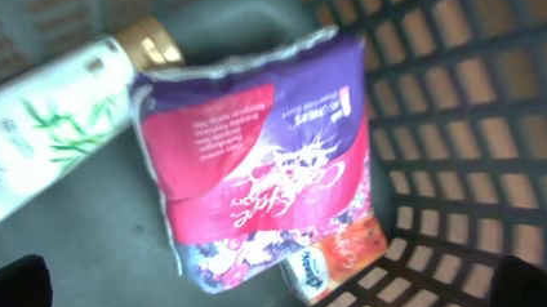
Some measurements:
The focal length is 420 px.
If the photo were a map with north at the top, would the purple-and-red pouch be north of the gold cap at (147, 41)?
No.
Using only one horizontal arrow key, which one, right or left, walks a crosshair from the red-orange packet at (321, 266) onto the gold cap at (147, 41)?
Left.
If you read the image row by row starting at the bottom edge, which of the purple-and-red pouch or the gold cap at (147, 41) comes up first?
The purple-and-red pouch.
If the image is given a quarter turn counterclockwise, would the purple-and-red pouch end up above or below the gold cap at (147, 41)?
Above.
